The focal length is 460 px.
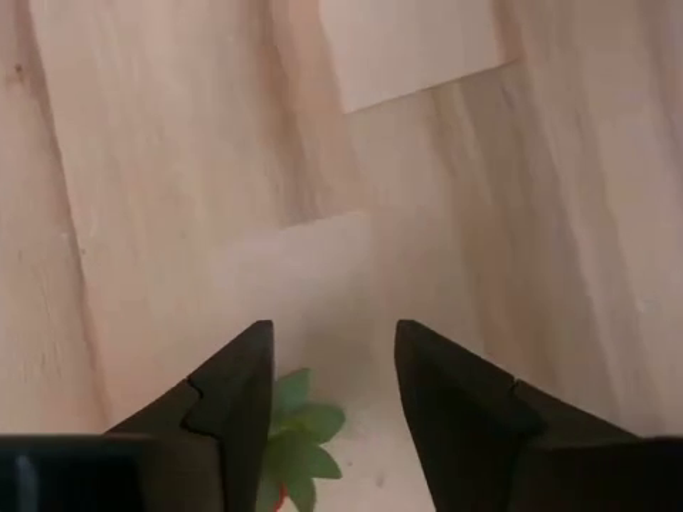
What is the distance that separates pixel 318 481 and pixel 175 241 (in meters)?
0.08

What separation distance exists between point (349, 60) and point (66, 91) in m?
0.09

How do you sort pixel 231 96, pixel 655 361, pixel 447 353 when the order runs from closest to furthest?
pixel 447 353 < pixel 655 361 < pixel 231 96

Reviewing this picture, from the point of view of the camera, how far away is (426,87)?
0.12m

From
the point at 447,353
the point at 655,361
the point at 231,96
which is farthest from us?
the point at 231,96

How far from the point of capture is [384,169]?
0.12 metres

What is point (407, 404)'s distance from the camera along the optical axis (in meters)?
0.10

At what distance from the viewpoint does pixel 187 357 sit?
0.14m

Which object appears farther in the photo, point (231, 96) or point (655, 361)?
point (231, 96)

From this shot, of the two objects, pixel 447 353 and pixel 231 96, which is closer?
pixel 447 353

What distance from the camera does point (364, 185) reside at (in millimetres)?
126

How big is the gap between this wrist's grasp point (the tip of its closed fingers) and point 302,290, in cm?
2.4

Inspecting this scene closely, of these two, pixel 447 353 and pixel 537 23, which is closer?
pixel 447 353

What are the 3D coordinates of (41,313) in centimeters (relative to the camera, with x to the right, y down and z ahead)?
(-10.1, 1.9, 14.6)

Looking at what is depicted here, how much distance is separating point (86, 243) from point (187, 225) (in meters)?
0.04

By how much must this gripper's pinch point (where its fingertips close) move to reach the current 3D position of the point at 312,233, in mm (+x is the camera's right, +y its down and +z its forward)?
(-9, -25, 19)

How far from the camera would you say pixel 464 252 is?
121mm

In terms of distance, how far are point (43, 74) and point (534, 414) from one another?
0.17 m

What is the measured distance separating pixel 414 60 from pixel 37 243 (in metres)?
0.13

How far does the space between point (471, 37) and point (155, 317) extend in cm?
11.8

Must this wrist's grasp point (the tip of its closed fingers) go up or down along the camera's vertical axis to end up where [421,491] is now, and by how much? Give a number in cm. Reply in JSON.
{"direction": "down", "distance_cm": 4.2}

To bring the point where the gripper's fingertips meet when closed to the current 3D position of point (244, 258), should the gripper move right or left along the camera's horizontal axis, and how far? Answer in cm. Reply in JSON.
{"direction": "left", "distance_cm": 2.9}

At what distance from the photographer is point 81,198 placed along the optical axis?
0.14 meters

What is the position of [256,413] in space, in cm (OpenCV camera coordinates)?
(-1.5, 2.7, 7.8)

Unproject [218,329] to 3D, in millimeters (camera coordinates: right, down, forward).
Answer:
(-36, 22, 134)

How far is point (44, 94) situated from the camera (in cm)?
14.6

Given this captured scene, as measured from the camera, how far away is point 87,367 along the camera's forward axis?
0.14m
